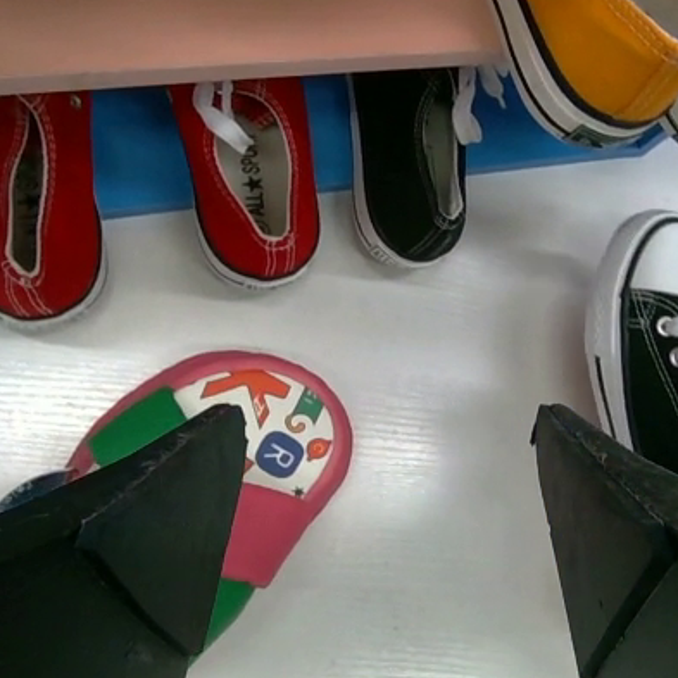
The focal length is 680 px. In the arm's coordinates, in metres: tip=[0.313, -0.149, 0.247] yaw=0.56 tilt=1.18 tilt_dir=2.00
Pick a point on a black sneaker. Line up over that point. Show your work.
Black sneaker: pixel (413, 121)
Going straight down, the gripper lands at: (281, 480)
Offset right in the image ≈ 0.054 m
Offset up in the image ≈ 0.184 m
Image right, in the arm's axes = (cos(yaw), sin(yaw)) = (cos(0.56), sin(0.56)) = (0.847, 0.531)
Image up, in the arm's axes = (-sin(yaw), cos(yaw)) = (-0.531, 0.847)
Move = offset right * image right + offset up * image up = 0.054 * (0.847, 0.531) + 0.184 * (-0.531, 0.847) = (-0.052, 0.185) m
Goal = tip + move = (0.313, -0.149) + (-0.052, 0.185) = (0.261, 0.036) m
Distance to move = sqrt((-0.052)^2 + 0.185^2) = 0.192 m
Already lined up (within 0.02 m)? 0.192 >= 0.02, so no
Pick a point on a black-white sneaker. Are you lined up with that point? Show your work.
Black-white sneaker: pixel (673, 401)
Going straight down, the gripper lands at: (281, 480)
Offset right in the image ≈ 0.181 m
Offset up in the image ≈ 0.036 m
Image right, in the arm's axes = (cos(yaw), sin(yaw)) = (cos(0.56), sin(0.56)) = (0.847, 0.531)
Image up, in the arm's axes = (-sin(yaw), cos(yaw)) = (-0.531, 0.847)
Move = offset right * image right + offset up * image up = 0.181 * (0.847, 0.531) + 0.036 * (-0.531, 0.847) = (0.134, 0.127) m
Goal = tip + move = (0.313, -0.149) + (0.134, 0.127) = (0.447, -0.022) m
Distance to move = sqrt(0.134^2 + 0.127^2) = 0.185 m
Lined up (within 0.02 m)? 0.185 >= 0.02, so no
